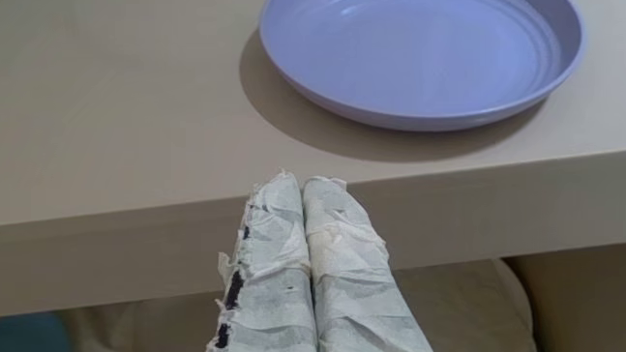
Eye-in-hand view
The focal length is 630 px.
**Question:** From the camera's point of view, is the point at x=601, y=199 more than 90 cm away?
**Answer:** no

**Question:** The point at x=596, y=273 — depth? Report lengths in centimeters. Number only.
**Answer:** 66.2

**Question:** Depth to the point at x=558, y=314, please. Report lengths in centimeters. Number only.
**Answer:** 74.7

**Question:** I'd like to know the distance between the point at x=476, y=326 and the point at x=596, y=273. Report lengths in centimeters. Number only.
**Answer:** 16.2

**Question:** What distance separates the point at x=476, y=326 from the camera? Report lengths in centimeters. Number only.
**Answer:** 76.8

